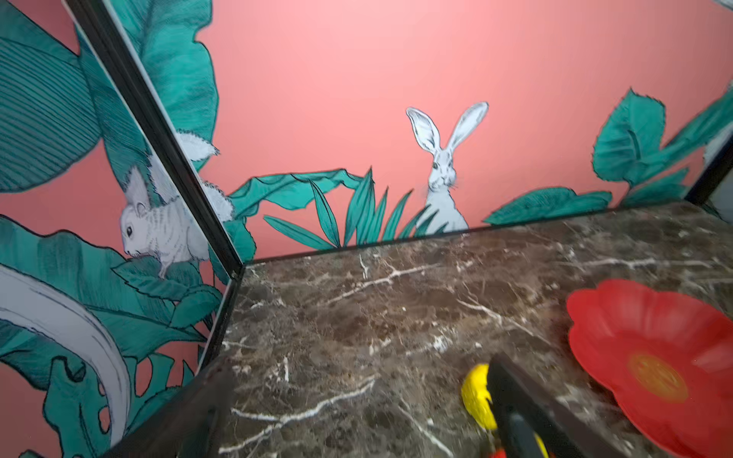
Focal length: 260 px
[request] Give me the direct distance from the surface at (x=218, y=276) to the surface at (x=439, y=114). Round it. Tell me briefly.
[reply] Roughly 58 cm in a straight line.
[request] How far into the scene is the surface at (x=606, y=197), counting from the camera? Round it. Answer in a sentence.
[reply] The depth is 65 cm.
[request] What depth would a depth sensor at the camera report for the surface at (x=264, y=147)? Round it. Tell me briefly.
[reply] Roughly 51 cm.
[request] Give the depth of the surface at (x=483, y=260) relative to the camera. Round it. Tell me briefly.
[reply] Maybe 58 cm.
